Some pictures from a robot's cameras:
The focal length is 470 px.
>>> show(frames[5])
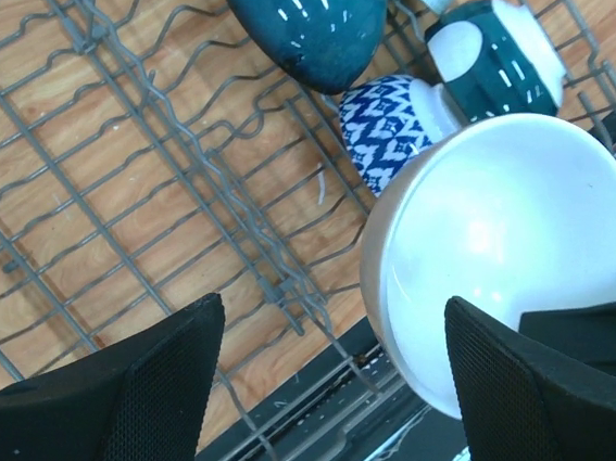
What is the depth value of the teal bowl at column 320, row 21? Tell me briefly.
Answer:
Somewhere near 28.2 centimetres.
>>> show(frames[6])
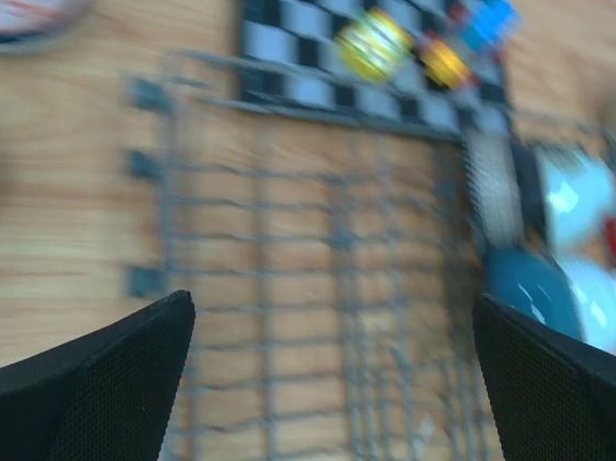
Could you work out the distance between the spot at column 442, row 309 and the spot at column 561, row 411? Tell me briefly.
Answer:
Close to 37.2 centimetres.
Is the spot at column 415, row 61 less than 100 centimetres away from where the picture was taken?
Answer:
Yes.
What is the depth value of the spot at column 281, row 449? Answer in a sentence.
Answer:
It's 36.1 centimetres away.
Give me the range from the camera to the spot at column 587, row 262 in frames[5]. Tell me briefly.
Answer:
20.1 centimetres from the camera.
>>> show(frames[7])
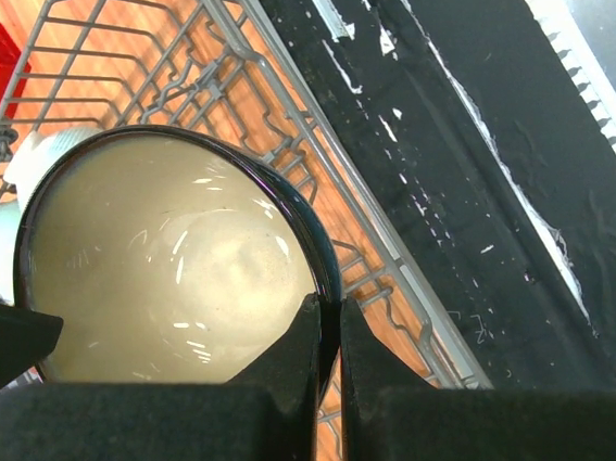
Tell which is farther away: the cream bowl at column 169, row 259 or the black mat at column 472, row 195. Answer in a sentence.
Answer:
That's the black mat.
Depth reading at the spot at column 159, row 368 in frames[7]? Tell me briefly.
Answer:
About 19.6 centimetres from the camera.
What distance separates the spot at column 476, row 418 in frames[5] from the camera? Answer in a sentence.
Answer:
I'd estimate 10.8 centimetres.
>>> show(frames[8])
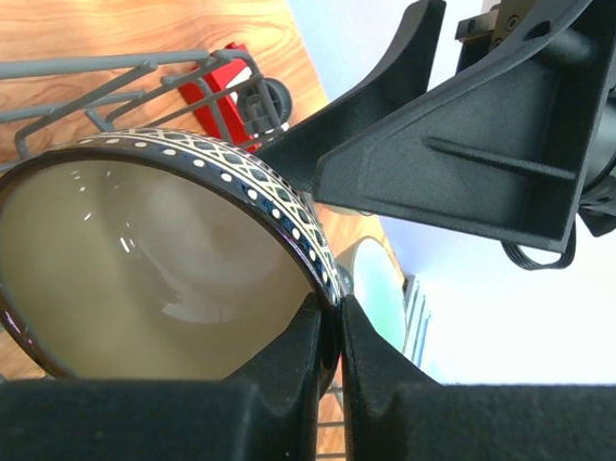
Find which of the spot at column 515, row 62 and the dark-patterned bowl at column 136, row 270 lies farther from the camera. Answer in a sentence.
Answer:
The dark-patterned bowl at column 136, row 270 is the farther one.
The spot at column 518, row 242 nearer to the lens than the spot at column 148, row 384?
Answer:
No.
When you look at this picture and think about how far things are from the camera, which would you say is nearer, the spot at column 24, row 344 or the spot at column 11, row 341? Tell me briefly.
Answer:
Closer: the spot at column 24, row 344
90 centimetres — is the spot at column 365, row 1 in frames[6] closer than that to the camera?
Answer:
Yes.
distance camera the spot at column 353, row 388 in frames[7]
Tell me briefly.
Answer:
About 7.4 centimetres from the camera.
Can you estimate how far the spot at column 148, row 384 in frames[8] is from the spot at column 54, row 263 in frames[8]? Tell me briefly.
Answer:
Around 15.2 centimetres.
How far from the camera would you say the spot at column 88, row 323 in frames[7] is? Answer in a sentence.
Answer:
It's 19.0 centimetres away.
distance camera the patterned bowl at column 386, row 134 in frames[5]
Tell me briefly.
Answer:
Estimated at 29.6 centimetres.
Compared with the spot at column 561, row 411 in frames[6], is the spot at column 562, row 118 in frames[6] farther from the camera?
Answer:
Yes.
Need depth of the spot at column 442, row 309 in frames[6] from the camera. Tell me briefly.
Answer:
Around 44.7 centimetres.
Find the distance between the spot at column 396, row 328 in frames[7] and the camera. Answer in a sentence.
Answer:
I'd say 34.3 centimetres.
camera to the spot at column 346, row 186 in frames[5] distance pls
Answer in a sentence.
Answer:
The spot at column 346, row 186 in frames[5] sits about 38.6 centimetres away.
